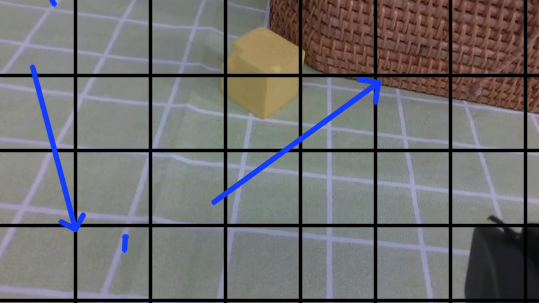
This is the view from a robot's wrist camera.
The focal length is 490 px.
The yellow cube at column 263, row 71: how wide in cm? 5.0 cm.
